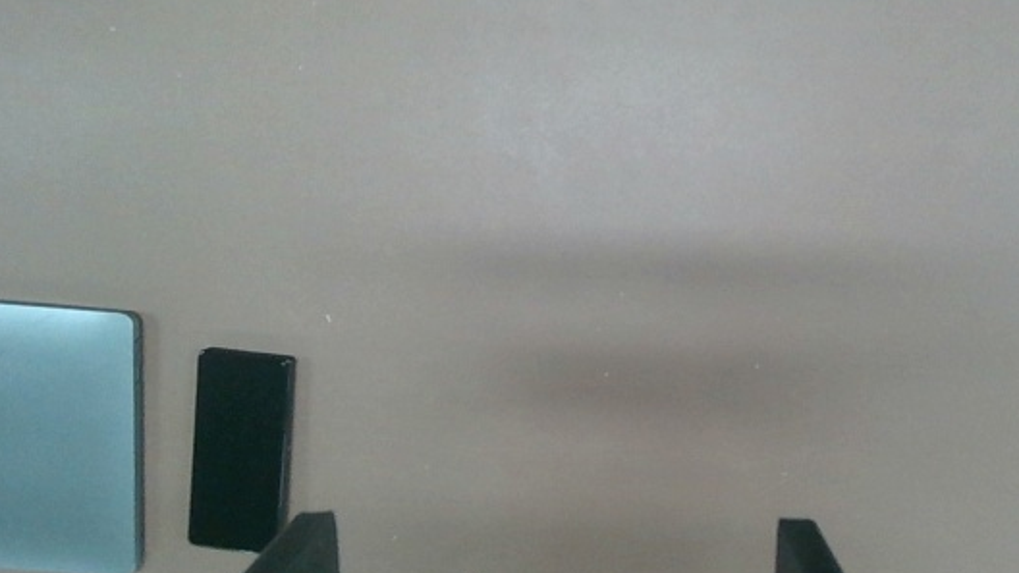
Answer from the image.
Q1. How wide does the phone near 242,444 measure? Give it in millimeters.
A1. 75 millimeters

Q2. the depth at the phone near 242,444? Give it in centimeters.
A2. 56.7 centimeters

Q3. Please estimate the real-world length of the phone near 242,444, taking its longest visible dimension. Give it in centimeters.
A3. 15.7 centimeters

